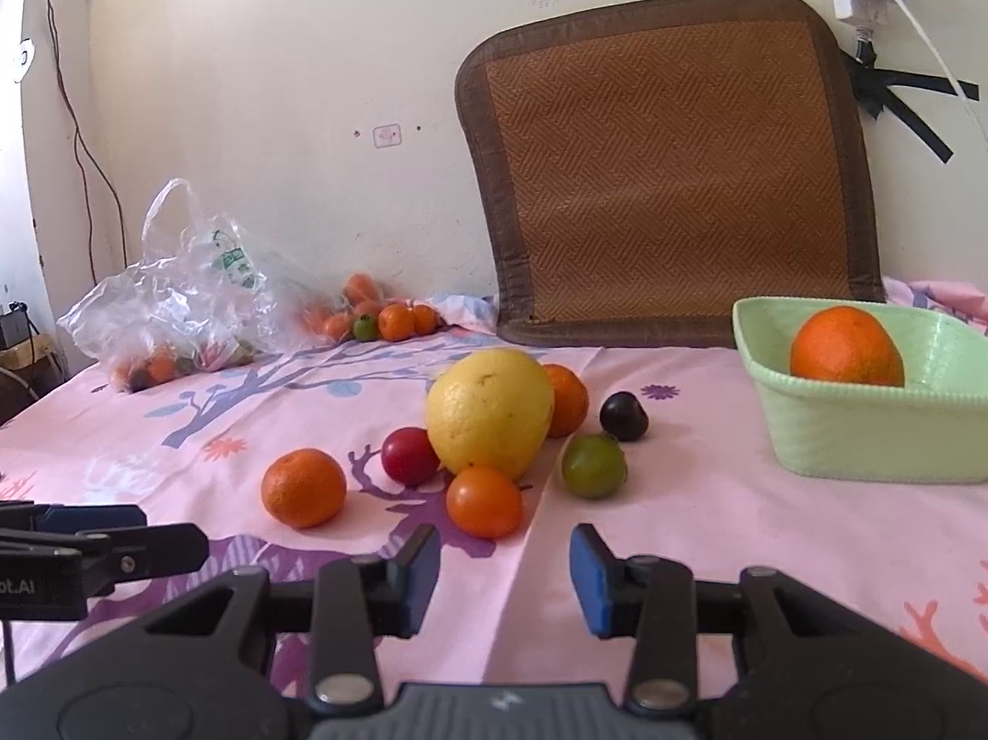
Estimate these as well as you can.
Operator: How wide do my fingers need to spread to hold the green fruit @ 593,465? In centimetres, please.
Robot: ~3.0 cm
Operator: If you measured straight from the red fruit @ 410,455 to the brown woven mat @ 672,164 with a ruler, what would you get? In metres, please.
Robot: ~0.373 m
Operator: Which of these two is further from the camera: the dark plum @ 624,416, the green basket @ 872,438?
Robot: The dark plum
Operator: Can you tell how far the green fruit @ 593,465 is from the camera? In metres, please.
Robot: ~0.227 m
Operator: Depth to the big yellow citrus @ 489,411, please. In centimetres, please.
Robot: ~22.4 cm
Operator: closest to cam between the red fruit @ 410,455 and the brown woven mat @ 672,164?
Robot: The red fruit
